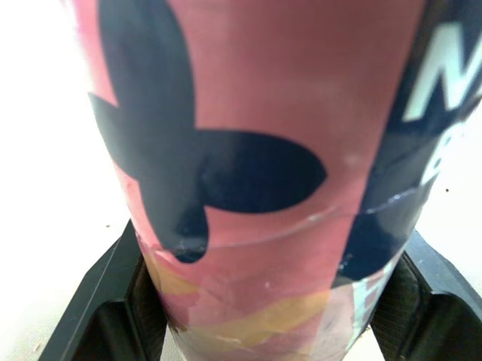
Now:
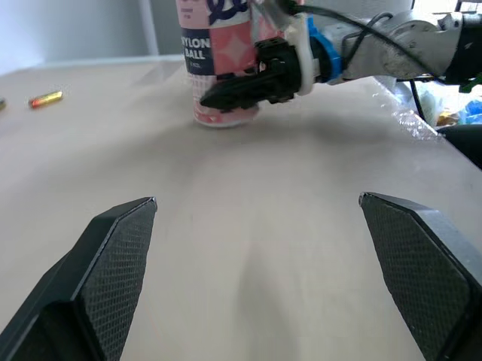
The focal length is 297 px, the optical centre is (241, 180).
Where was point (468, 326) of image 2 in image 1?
on the gripper
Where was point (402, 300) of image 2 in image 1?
on the gripper
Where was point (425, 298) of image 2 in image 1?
on the gripper
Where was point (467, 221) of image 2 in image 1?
out of view
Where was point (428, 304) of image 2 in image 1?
on the gripper
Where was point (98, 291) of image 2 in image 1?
on the gripper
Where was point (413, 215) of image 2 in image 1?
on the gripper
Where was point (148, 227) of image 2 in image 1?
on the gripper
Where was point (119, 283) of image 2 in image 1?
on the gripper
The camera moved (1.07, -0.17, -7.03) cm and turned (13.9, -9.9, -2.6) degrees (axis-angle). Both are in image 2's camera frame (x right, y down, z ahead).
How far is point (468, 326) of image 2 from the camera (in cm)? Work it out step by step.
In image 1: it moves with the camera, so can't triangulate
Depth: about 5.8 cm
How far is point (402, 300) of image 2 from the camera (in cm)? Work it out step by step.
In image 1: it moves with the camera, so can't triangulate
Depth: about 7.6 cm
